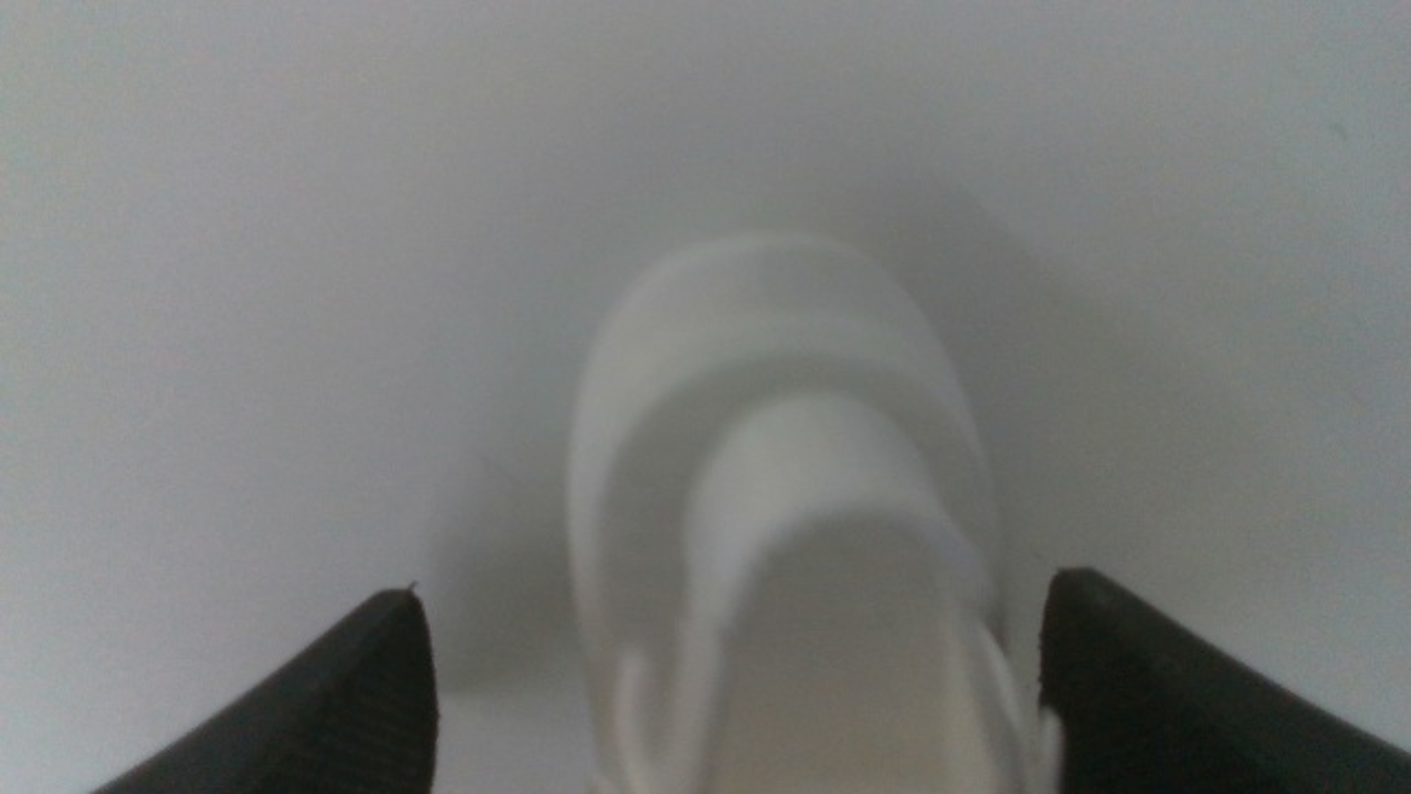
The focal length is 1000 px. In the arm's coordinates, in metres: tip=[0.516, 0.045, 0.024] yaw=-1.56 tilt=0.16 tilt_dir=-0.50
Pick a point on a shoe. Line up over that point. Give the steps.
Shoe: at (783, 554)
Where the gripper would land: (746, 637)
Offset right in the image: about 0.005 m
Offset up in the image: about 0.009 m
Image right, in the arm's axes = (cos(yaw), sin(yaw)) = (cos(-1.56), sin(-1.56)) = (0.011, -1.000)
Image up, in the arm's axes = (-sin(yaw), cos(yaw)) = (1.000, 0.011)
Move = offset right * image right + offset up * image up = 0.005 * (0.011, -1.000) + 0.009 * (1.000, 0.011) = (0.009, -0.005) m
New position = tip + move = (0.516, 0.045) + (0.009, -0.005) = (0.525, 0.040) m
Length of the move = sqrt(0.009^2 + (-0.005)^2) = 0.010 m
Lined up before moving (within 0.02 m)? 0.010 < 0.02, so yes
